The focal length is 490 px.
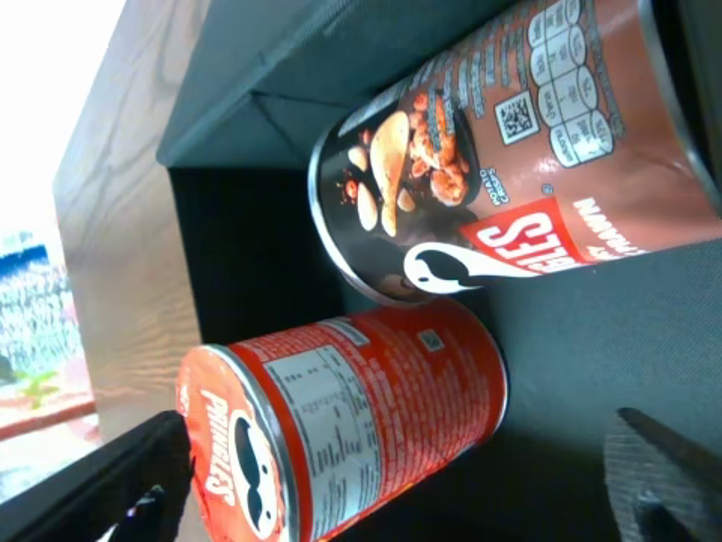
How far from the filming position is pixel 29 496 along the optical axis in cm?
6.6

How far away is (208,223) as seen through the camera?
0.709ft

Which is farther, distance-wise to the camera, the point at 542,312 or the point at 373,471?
the point at 542,312

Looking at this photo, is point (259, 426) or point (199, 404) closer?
point (259, 426)

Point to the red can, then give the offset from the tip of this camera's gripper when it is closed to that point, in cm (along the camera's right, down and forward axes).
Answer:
(352, 414), offset (-0.8, 0.7, 4.5)

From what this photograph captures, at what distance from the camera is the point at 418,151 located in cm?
11.4

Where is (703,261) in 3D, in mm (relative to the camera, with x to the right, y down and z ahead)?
(95, -3, 128)

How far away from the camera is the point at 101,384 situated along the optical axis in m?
0.728

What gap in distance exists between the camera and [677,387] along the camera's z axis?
0.452 ft

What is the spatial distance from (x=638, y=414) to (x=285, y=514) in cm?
9.0

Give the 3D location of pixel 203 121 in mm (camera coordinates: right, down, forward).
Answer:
(-55, -53, 176)

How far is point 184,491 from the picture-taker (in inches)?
3.79

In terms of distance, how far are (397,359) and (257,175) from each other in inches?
4.69

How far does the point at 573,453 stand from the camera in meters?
0.167

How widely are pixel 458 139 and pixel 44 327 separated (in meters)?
1.060

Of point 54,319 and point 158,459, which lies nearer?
point 158,459

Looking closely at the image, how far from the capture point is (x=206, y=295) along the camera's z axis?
0.215m

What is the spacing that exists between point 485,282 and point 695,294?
0.198 ft
